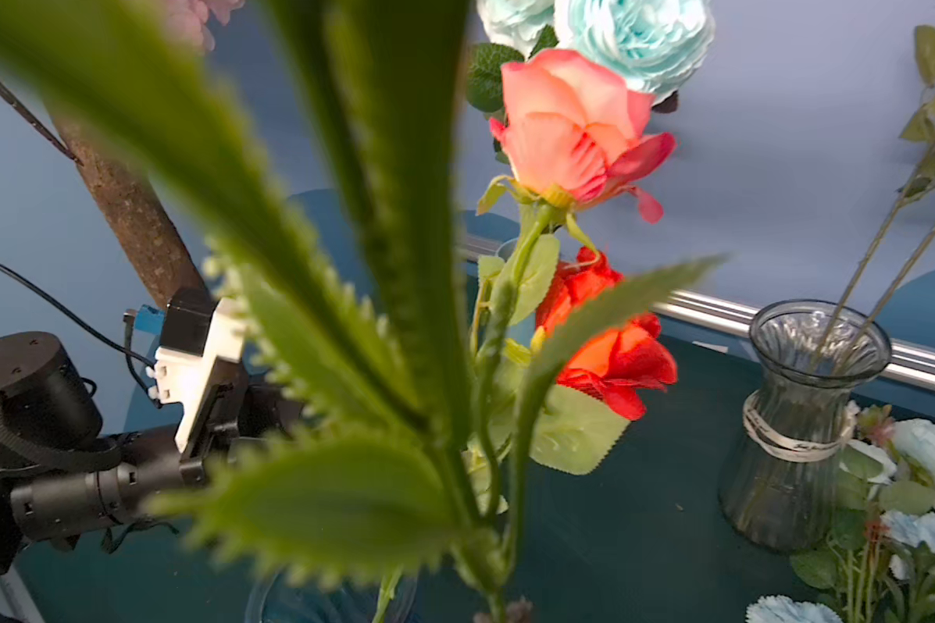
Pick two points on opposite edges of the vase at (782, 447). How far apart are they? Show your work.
True size ≈ 21.3 cm
Edge pixels: (750, 540), (833, 304)
Size in the image = √((833 - 750)² + (540 - 304)²) = 250 px
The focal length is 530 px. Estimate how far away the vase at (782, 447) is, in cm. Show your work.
Depth = focal length × true size / size in the image = 530 × 21.3 / 250 = 45.2 cm
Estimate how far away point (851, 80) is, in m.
0.50
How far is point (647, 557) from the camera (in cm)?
53.5
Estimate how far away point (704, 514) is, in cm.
56.7
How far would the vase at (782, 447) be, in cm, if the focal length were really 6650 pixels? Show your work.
Depth = focal length × true size / size in the image = 6650 × 21.3 / 250 = 566.6 cm
